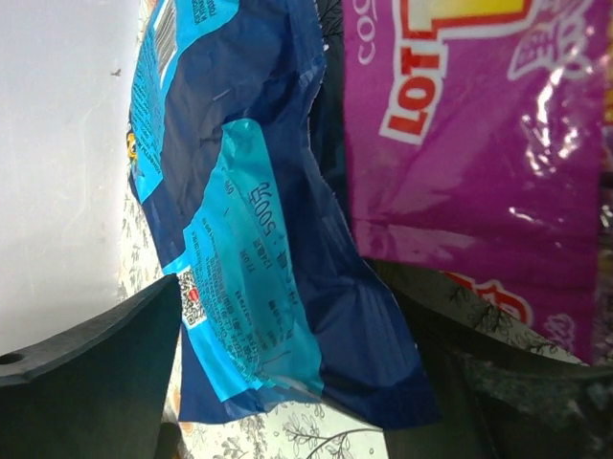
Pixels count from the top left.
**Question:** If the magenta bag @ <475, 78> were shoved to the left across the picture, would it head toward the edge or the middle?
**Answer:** the middle

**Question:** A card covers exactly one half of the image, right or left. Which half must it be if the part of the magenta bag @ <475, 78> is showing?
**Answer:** left

